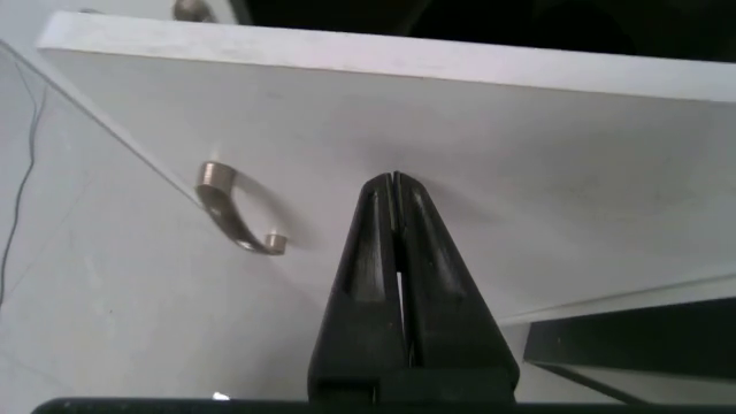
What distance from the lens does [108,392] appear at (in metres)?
0.850

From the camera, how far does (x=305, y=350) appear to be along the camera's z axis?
926 millimetres

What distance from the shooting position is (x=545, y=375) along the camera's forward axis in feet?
2.883

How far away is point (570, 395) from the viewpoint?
864 millimetres

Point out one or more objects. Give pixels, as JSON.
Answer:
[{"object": "curved metal handle", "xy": [223, 215]}]

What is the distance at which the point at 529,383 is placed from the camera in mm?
882

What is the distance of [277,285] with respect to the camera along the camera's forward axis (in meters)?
0.979

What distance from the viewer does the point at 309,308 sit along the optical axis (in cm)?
96.2

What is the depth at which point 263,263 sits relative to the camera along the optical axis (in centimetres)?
99.1
